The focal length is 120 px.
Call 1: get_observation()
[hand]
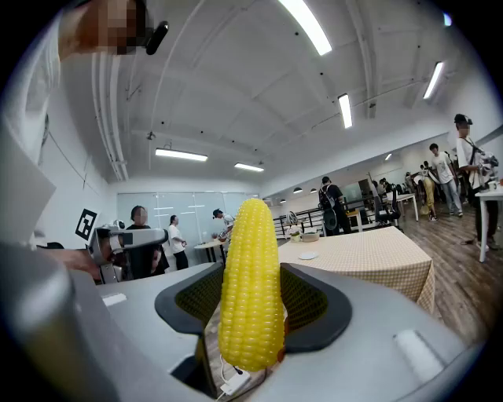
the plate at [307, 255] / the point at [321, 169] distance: 3.9 m
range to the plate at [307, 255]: 0.8 m
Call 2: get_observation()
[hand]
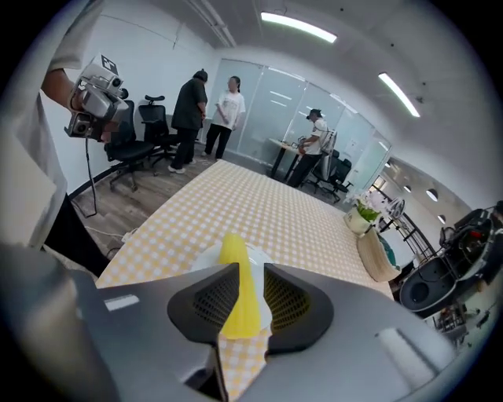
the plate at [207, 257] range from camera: 0.2 m
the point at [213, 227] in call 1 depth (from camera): 3.6 m
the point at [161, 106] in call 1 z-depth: 1.7 m
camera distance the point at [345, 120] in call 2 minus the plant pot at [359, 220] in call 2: 1.7 m
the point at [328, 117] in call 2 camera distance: 2.2 m
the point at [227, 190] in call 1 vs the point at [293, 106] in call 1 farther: the point at [227, 190] in call 1
